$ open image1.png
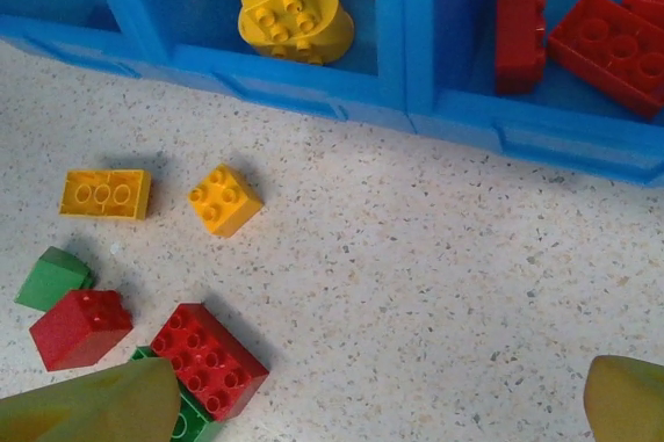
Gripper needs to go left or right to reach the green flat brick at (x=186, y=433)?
The green flat brick at (x=186, y=433)? left.
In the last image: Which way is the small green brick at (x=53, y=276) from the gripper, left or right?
I'm going with left.
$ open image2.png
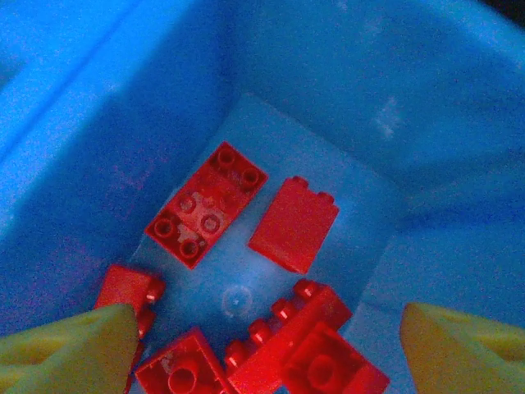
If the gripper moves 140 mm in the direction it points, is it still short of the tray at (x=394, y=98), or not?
no
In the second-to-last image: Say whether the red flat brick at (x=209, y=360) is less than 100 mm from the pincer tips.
no
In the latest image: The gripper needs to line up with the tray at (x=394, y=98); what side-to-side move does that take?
52 mm right.
